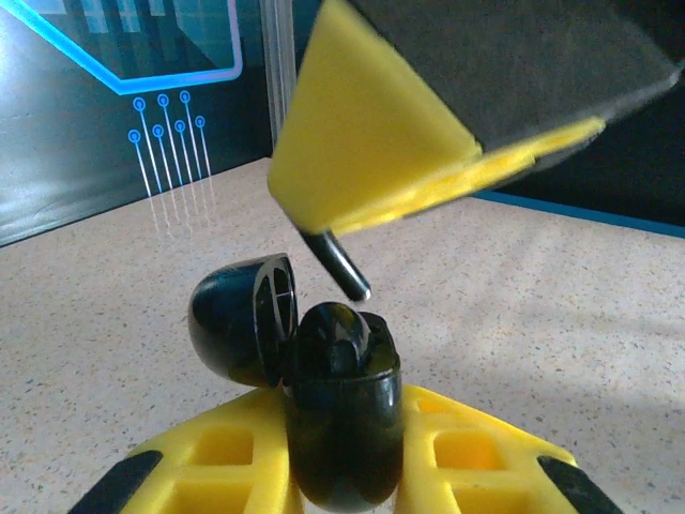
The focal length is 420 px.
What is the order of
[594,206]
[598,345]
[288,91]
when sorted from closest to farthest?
1. [598,345]
2. [594,206]
3. [288,91]

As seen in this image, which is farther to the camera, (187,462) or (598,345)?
(598,345)

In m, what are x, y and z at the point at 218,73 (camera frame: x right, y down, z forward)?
(-0.193, -0.286, 0.647)

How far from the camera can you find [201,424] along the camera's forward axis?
0.224 feet

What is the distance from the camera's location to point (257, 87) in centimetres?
71.5

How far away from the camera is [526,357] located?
0.30 metres

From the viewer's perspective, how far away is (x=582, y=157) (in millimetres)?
531

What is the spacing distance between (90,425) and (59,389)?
4.7cm

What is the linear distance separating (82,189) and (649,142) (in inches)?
27.30

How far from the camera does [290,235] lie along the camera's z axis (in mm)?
480

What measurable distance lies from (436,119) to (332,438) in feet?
0.17

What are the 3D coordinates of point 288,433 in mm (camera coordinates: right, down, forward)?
(-9, 28, 66)

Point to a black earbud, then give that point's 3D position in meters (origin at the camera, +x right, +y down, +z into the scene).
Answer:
(340, 267), at (0.000, 0.002, 0.085)

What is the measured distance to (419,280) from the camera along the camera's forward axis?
388 millimetres

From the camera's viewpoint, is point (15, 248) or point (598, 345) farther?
point (15, 248)

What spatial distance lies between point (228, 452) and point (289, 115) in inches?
2.30

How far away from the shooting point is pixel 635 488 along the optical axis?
0.21 meters

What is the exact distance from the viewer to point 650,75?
6.3 centimetres

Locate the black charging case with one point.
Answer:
(340,429)
